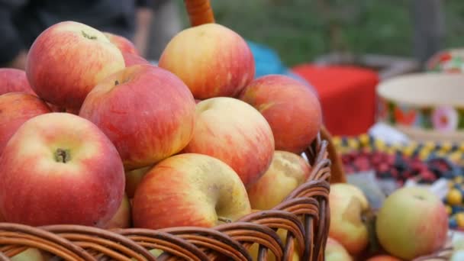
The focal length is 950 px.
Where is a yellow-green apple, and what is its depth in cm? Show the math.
Position in the image: (188, 193)
Opposite edges: (133, 199), (243, 187)
Apparent size = √((243 − 133)² + (199 − 187)²) = 111 px
Physical size ≈ 7.0 cm
Depth = focal length × physical size ÷ apparent size = 950 × 7.0 ÷ 111 = 59.9 cm
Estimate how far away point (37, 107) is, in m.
0.62
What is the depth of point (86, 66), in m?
0.62
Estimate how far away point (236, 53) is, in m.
0.66
